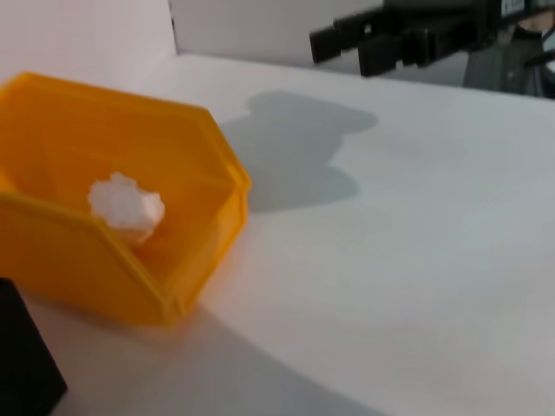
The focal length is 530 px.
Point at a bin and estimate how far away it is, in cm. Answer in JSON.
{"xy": [114, 261], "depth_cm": 34.0}
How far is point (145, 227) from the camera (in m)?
0.436
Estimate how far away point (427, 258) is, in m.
0.450
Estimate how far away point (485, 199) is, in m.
0.505
